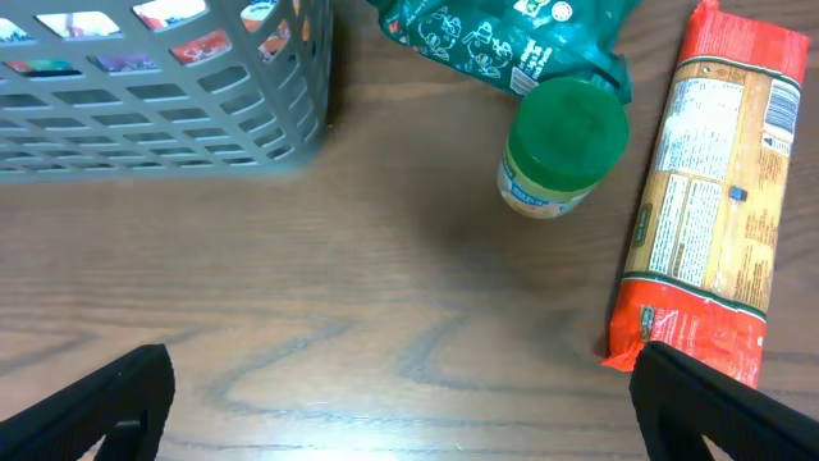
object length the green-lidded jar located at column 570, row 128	9.3 cm
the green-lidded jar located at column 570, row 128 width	5.9 cm
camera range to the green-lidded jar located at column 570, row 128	24.1 cm
